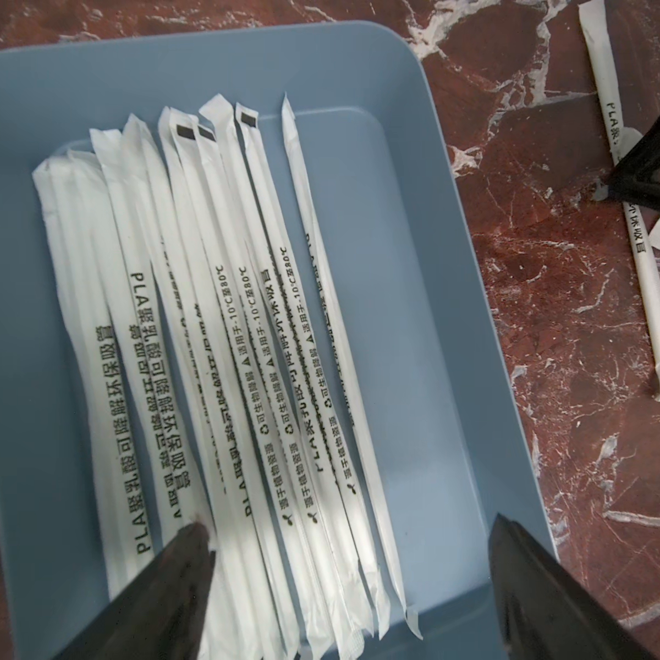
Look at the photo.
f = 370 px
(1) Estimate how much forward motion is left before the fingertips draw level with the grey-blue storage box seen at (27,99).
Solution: 4.3 inches
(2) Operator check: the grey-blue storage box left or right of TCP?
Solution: left
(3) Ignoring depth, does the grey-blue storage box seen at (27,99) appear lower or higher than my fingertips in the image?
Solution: higher
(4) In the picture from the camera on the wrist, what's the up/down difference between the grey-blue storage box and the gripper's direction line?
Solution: 3.8 inches up
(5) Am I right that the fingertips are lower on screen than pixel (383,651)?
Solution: no
